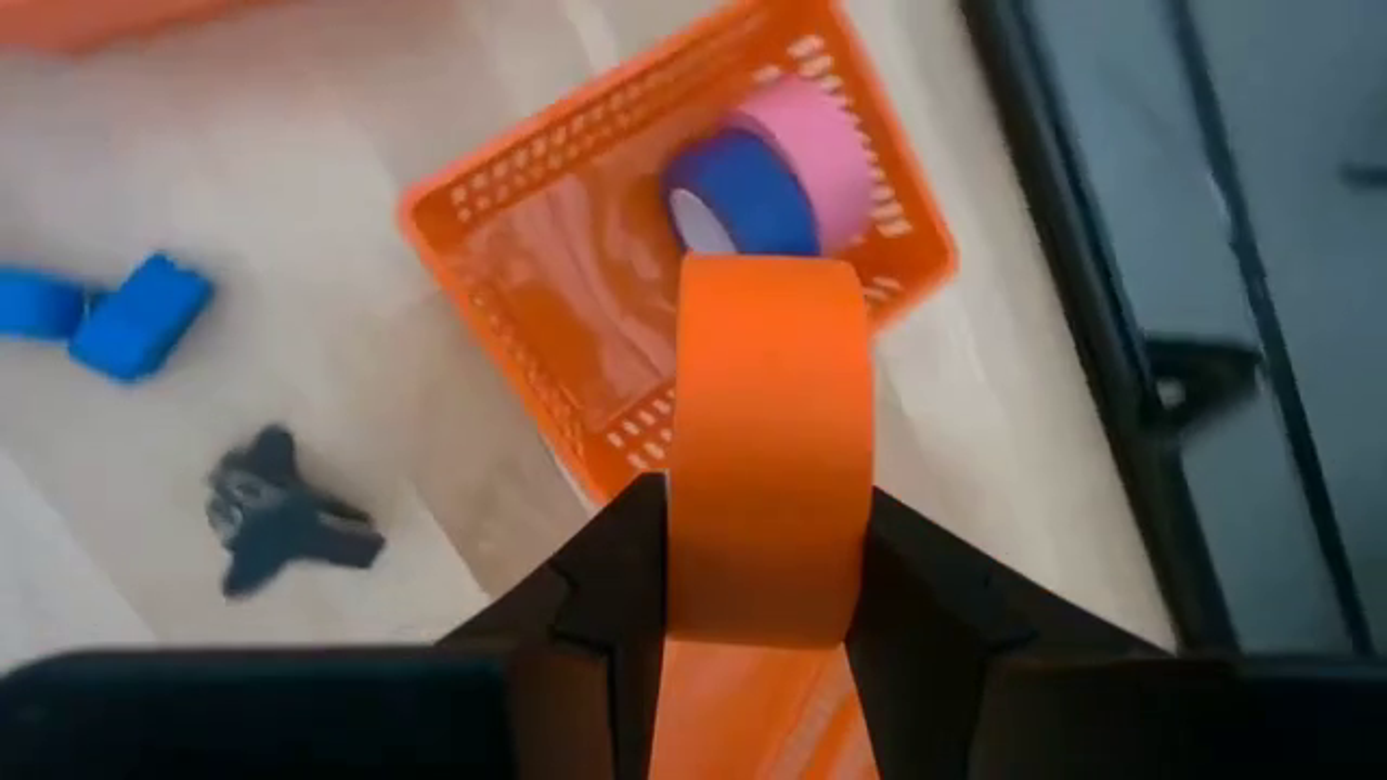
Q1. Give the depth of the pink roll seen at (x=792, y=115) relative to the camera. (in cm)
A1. 21.9 cm.

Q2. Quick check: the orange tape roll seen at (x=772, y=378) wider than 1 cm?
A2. Yes.

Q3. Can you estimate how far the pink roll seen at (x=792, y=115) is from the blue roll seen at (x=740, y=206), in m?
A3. 0.034 m.

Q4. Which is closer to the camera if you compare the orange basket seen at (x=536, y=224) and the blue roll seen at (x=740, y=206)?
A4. The blue roll.

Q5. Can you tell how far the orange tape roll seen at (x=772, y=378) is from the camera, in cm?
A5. 8.5 cm.

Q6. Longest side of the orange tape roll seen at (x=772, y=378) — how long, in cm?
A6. 5.2 cm.

